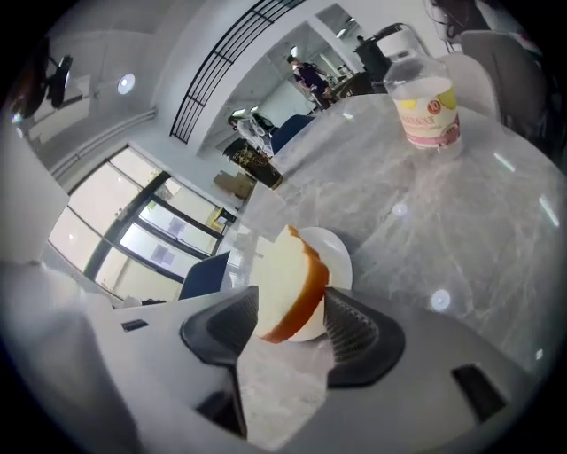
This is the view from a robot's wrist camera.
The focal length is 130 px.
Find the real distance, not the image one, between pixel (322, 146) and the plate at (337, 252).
approximately 1.1 ft
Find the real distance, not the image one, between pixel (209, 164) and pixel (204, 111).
approximately 5.6 ft
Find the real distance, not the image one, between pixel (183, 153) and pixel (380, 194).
approximately 16.8 ft
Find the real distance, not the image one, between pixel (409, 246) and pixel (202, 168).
approximately 16.2 ft
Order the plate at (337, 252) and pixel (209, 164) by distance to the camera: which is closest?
the plate at (337, 252)
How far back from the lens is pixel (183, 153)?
approximately 10.9 ft
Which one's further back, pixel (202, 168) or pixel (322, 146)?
pixel (202, 168)
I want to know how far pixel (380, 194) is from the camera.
approximately 0.5 ft
